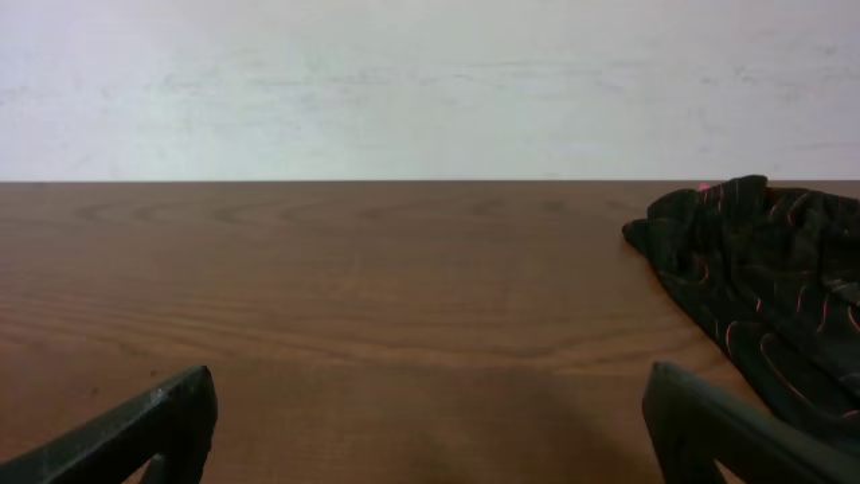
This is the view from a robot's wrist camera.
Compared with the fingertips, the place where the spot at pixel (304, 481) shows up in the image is lower.
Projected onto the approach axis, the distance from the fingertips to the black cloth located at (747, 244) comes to 12.2 inches.
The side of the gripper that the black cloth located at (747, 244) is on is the right.
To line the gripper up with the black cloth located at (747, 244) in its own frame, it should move 12.2 inches to the right and 4.2 inches down.
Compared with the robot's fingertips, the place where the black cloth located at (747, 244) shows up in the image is higher.
